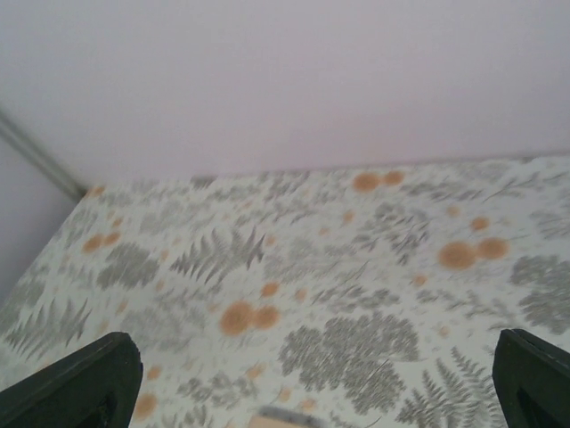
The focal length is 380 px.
Prompt: depth of the surface at (46, 173)
I need it in cm. Return JSON.
Response: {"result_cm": 79.6}

Prompt: What's the spatial distance between the surface at (525, 137) and the surface at (46, 173), in cm? Return JSON.
Response: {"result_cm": 85.1}

Prompt: Using depth, how far is the surface at (337, 352) from the surface at (18, 236), in cm? Return JSON.
Response: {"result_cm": 66.4}

Prompt: What's the depth to the surface at (133, 376), in cm? Return JSON.
Response: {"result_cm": 9.7}

